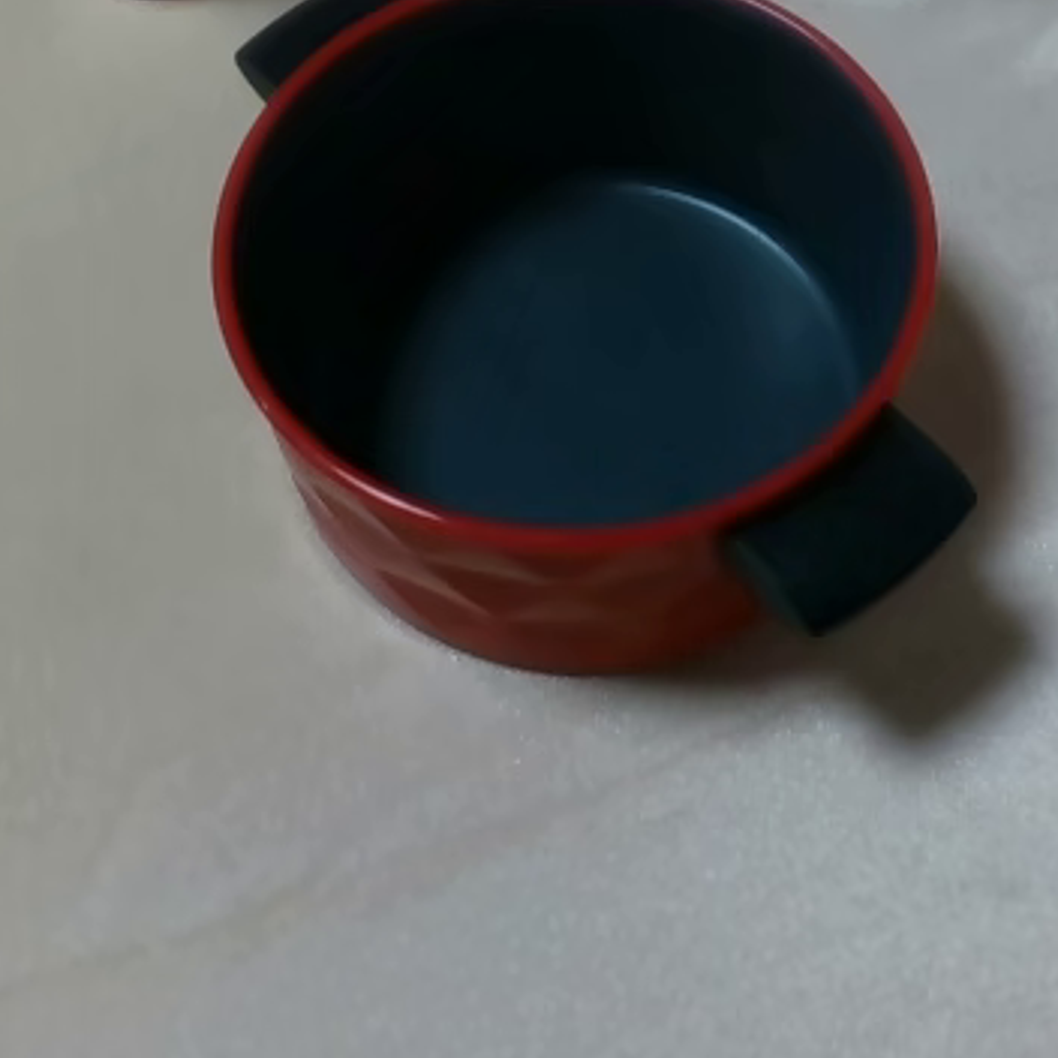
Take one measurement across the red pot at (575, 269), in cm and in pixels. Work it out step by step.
Real size: about 13.6 cm
Edge pixels: (233, 356), (933, 258)
Apparent size = sqrt((933 - 233)^2 + (356 - 258)^2) = 707 px
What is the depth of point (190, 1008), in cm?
35.4
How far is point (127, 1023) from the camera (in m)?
0.353
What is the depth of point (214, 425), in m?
0.422
